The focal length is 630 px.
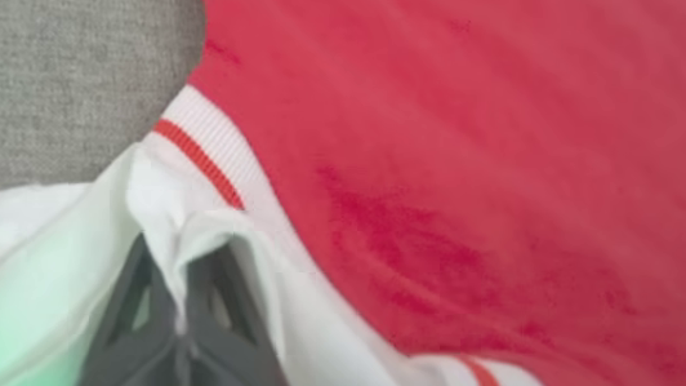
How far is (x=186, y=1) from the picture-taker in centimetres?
14.7

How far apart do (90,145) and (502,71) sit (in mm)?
117

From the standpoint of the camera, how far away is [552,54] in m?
0.20

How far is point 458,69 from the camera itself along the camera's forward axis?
0.18 m

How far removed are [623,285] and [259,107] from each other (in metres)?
0.10

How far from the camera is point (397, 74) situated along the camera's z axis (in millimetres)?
169

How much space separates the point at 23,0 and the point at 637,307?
16.4 cm

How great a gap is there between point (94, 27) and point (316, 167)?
59mm

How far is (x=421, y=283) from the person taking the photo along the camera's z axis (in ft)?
0.49

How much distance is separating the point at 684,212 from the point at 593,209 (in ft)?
0.11

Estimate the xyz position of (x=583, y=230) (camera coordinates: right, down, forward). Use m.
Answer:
(0.058, 0.009, 0.176)

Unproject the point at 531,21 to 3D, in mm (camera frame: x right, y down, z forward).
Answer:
(55, -52, 204)

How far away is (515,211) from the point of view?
0.540 ft

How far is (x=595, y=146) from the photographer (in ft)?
0.64

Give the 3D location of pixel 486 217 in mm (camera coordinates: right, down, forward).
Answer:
(32, 5, 161)

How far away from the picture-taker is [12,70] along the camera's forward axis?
0.396ft

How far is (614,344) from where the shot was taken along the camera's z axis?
0.549 feet
